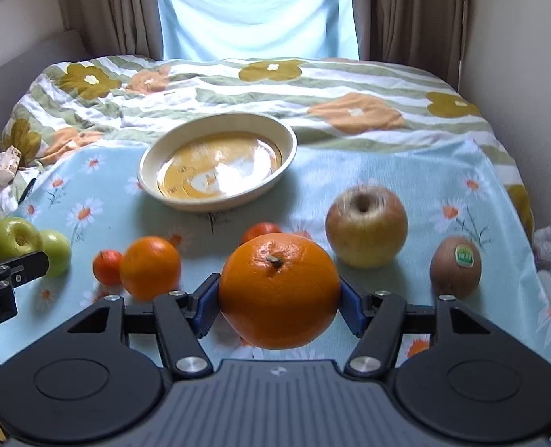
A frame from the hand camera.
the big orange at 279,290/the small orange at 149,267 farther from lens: The small orange.
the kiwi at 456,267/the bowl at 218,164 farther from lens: The bowl.
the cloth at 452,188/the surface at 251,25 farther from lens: The surface at 251,25.
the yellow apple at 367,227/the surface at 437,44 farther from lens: The surface at 437,44.
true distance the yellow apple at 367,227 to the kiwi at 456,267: 0.09 m.
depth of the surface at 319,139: 0.73 m.
